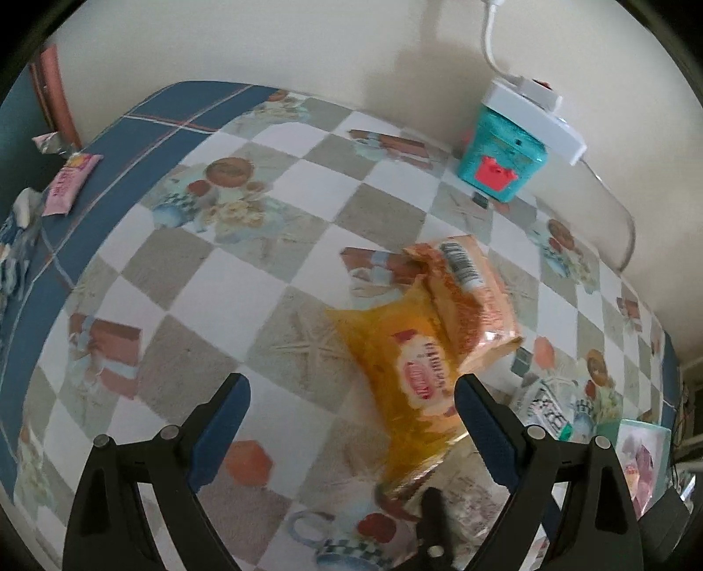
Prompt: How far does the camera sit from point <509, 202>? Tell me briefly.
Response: 27 centimeters, roughly.

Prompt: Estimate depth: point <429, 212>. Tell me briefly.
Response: About 23 centimeters.

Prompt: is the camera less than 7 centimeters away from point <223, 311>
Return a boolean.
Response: False

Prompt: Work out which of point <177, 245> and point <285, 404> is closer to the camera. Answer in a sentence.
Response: Point <285, 404> is closest.

